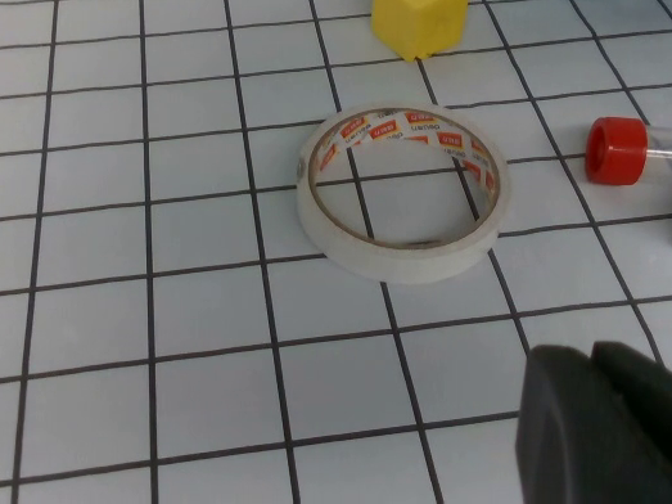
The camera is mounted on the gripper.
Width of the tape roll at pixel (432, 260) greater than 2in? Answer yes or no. yes
